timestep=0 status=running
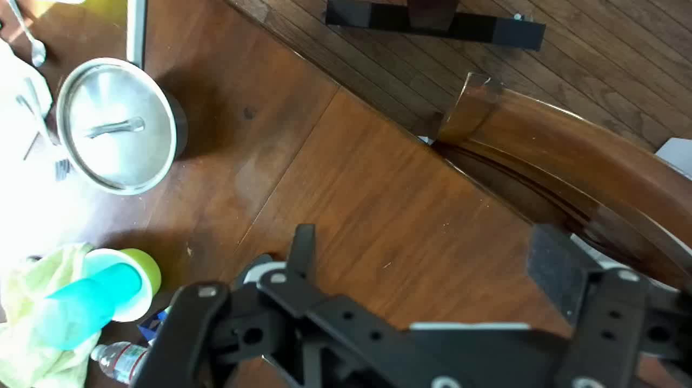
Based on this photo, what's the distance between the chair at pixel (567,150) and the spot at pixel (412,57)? 96.6 cm
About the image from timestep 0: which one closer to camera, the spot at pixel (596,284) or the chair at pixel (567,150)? I'd say the spot at pixel (596,284).
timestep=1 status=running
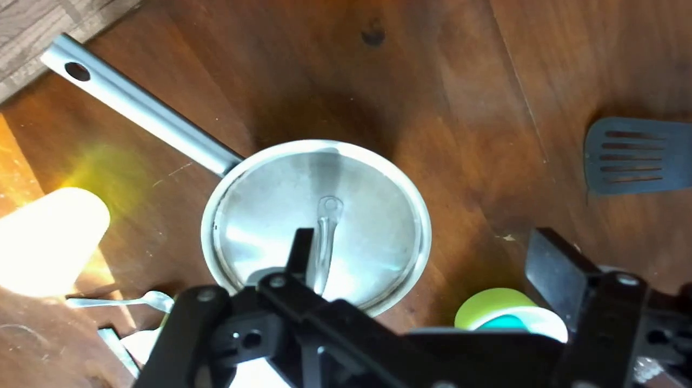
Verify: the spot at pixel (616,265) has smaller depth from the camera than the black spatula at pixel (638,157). No
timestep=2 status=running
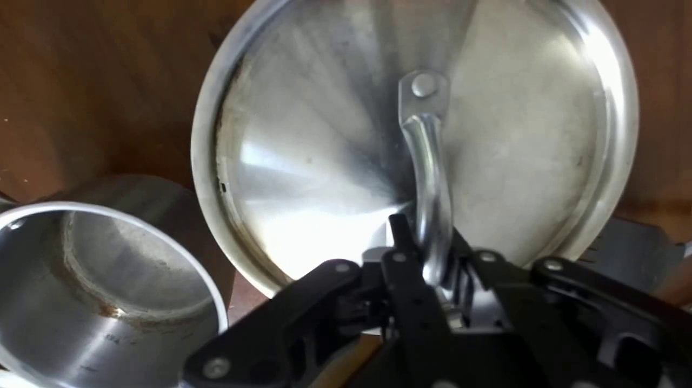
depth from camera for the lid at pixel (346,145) The lid at pixel (346,145) sits about 16.6 cm away.
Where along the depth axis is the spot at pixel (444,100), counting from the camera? About 15.8 cm.
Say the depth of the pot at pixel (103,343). Approximately 30.2 cm.
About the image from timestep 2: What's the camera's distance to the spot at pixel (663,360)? Estimated at 9.3 cm.
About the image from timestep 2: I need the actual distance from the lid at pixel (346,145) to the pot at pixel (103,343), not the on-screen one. Looks like 26.7 cm.
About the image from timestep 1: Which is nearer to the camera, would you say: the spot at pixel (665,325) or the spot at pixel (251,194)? The spot at pixel (665,325) is nearer.
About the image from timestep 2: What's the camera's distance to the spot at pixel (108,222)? Its depth is about 30.1 cm.
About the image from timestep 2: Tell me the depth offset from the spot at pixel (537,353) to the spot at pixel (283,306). Roughly 2.4 cm.
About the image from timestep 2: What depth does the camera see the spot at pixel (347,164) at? About 16.8 cm from the camera.
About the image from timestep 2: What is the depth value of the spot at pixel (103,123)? It's about 27.4 cm away.
